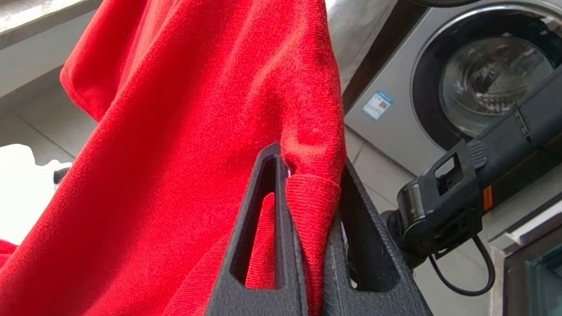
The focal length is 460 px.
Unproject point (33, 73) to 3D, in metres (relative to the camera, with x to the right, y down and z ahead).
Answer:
(-0.560, -0.192, 1.011)

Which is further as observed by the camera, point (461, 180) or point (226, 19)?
point (461, 180)

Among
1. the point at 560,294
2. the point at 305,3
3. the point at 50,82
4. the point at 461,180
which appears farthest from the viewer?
the point at 560,294

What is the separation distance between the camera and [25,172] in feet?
2.030

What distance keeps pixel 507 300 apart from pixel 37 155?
55.26 inches

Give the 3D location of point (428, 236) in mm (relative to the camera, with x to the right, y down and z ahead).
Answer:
(163, 88, 515)

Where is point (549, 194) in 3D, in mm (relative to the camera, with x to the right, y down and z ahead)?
(824, 114, 1438)

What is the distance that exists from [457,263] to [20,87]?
1320 mm

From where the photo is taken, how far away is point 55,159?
3.307 ft

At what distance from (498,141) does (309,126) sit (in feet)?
1.324

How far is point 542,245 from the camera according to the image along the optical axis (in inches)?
58.82

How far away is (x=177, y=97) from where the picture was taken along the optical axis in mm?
177

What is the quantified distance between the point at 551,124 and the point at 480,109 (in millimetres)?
1057

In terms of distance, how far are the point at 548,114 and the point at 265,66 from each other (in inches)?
14.80

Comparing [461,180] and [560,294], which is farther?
[560,294]

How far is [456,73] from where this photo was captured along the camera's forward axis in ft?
4.440

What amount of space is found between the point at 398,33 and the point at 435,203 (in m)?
0.958

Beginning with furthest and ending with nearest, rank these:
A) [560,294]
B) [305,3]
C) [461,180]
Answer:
[560,294] → [461,180] → [305,3]

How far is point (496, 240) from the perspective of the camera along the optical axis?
1.577 metres

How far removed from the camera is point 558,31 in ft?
3.858

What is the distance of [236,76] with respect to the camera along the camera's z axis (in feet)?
0.534

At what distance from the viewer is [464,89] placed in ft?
4.563
